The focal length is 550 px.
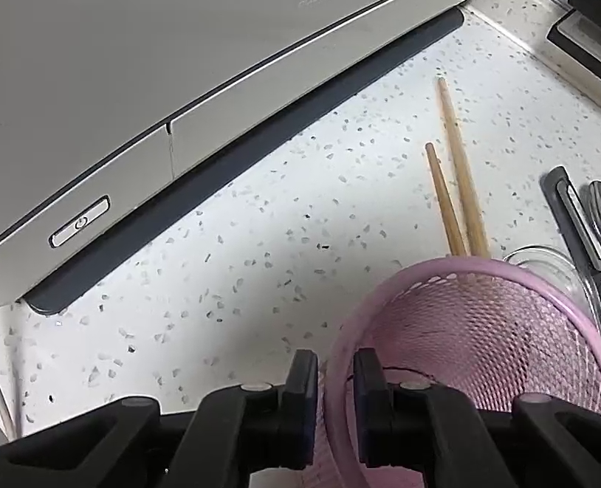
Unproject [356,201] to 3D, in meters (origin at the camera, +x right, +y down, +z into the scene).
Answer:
(0.028, -0.021, 0.281)

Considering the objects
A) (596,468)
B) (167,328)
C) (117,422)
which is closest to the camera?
(596,468)

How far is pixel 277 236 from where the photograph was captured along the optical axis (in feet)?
0.870

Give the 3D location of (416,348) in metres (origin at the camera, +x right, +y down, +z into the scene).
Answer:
(0.038, 0.034, 0.177)

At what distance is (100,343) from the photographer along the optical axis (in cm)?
22.7

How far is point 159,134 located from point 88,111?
0.044 meters

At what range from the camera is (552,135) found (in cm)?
33.0

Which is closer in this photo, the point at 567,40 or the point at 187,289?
the point at 187,289

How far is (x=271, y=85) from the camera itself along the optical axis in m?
0.253

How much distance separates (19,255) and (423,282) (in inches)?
5.72

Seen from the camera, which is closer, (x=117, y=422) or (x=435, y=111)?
(x=117, y=422)

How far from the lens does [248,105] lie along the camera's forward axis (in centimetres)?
25.0

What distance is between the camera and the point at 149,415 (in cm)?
9.0

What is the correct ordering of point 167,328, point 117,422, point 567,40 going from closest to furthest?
point 117,422 < point 167,328 < point 567,40

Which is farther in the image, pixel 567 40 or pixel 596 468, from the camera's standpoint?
pixel 567 40

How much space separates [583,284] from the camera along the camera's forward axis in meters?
0.275

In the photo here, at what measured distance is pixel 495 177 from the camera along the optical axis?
0.303 meters

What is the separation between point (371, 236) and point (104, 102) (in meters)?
0.148

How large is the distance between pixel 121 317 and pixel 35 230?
62mm

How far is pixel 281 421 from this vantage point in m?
0.100

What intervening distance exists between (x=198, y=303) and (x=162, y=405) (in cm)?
4.9

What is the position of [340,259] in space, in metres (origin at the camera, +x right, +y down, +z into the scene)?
(0.019, 0.007, 0.263)

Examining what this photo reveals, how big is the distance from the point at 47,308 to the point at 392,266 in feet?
0.532
